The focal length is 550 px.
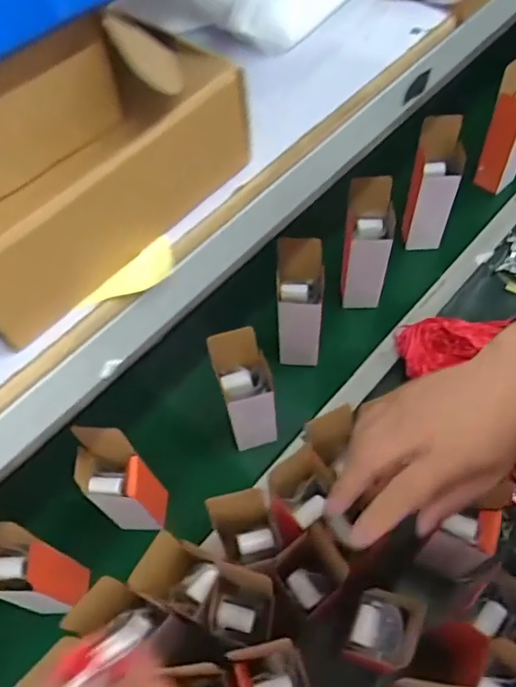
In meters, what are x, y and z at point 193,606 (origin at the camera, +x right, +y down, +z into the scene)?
(-0.070, 0.285, 0.591)

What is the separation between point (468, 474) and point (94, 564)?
1.935ft

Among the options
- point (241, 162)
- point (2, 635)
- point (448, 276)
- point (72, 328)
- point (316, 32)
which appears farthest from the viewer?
point (448, 276)

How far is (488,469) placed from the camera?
1.188ft

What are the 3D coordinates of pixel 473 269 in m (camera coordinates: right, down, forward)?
(0.378, -0.130, 0.973)

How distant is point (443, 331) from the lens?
869mm

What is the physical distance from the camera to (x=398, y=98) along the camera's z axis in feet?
1.554

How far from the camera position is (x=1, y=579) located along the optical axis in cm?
62.3

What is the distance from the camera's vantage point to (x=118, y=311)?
1.146 ft

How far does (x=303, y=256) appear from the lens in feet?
2.553

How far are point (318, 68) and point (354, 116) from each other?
0.068 meters

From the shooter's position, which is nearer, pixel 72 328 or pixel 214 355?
pixel 72 328

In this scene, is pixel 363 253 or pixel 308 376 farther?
pixel 308 376

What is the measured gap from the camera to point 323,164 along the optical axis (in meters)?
0.445

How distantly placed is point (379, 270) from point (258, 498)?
1.493 feet

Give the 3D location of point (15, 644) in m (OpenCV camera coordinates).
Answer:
(-0.305, 0.378, 0.690)

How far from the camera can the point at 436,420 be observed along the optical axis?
36.8 centimetres

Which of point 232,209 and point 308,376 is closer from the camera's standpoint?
point 232,209

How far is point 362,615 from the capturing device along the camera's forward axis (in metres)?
0.566

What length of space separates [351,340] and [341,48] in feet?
1.945

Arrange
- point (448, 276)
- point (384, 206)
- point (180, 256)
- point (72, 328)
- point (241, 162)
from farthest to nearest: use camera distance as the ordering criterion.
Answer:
point (448, 276)
point (384, 206)
point (241, 162)
point (180, 256)
point (72, 328)

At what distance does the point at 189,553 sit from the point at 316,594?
0.146 meters

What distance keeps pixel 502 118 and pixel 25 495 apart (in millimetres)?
929
